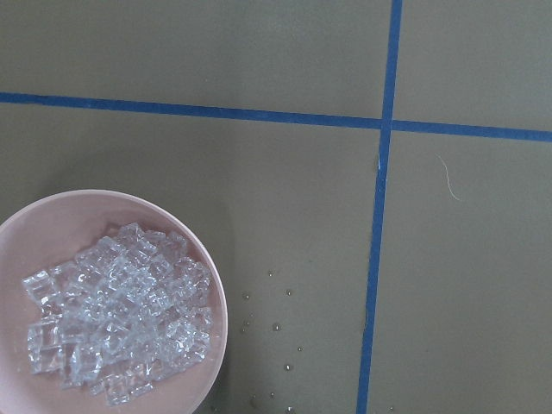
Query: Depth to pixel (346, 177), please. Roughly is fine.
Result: Looks like 39 cm.
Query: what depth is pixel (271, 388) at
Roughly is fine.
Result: It's roughly 40 cm from the lens.
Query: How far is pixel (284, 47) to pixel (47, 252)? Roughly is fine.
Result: 29 cm
